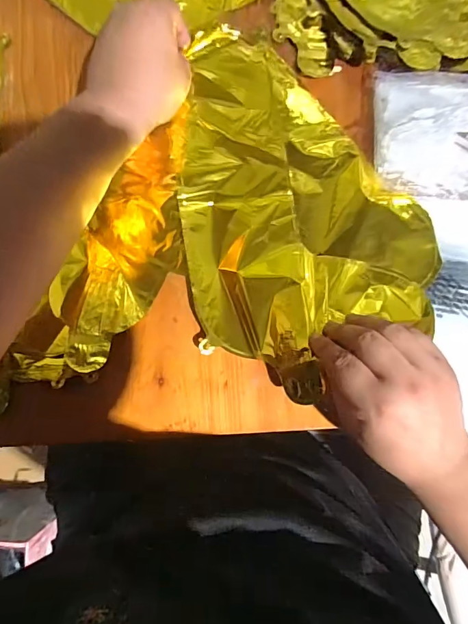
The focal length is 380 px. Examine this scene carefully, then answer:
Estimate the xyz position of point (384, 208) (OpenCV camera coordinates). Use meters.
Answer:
(0.161, -0.111, 0.407)

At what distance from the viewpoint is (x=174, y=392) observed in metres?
0.394

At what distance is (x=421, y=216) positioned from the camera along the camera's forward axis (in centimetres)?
40.0

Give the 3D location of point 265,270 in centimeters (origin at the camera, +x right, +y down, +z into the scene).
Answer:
(3.3, -4.3, 39.8)

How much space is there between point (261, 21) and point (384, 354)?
0.412 meters

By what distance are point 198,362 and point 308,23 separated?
409mm

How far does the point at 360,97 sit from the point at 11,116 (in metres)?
0.398

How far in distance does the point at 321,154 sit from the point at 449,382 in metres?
0.270

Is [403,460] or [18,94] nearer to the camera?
[403,460]

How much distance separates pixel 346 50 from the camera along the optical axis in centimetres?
42.6

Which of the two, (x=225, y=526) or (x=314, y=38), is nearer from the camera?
(x=225, y=526)

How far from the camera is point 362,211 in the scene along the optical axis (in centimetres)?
41.2

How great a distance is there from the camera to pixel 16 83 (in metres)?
0.440

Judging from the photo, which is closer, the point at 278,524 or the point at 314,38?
the point at 278,524

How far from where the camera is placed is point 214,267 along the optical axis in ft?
1.317

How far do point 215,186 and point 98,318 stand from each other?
0.188 metres

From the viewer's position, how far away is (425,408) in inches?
11.25

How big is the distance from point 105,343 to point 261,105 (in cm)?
31.2

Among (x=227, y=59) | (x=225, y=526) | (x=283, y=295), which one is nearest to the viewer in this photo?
(x=225, y=526)

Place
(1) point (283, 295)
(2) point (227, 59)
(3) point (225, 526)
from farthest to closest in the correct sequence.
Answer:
1. (2) point (227, 59)
2. (1) point (283, 295)
3. (3) point (225, 526)

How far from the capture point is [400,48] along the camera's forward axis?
0.408 m

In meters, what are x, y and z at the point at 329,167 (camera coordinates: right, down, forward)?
(0.105, -0.159, 0.419)

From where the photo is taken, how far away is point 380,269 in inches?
15.66
